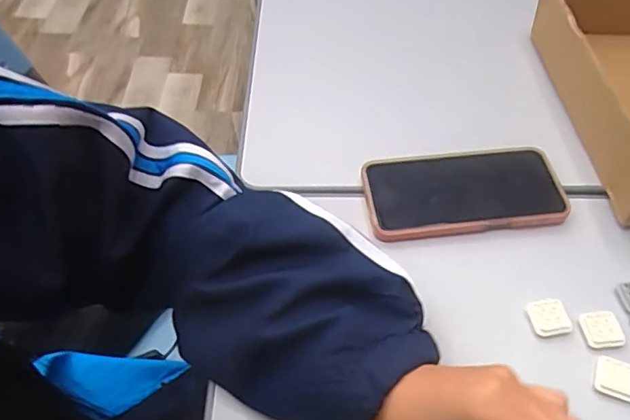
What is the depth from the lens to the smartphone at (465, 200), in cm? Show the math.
Opposite edges: (366, 204), (562, 186)
True size parallel to the image plane ≈ 16.8 cm
Size in the image = √((562 − 366)² + (204 − 186)²) = 197 px
Focal length ≈ 520 px
Distance from the camera = focal length × true size / size in the image = 520 × 16.8 / 197 = 44.3 cm
